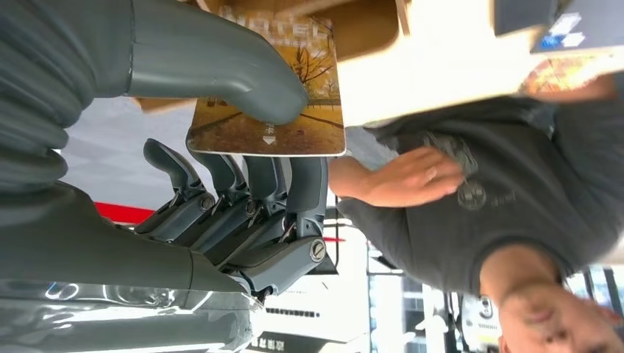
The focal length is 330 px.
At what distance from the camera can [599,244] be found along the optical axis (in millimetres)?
547

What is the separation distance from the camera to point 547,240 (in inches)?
22.22

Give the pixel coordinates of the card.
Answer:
(313, 131)
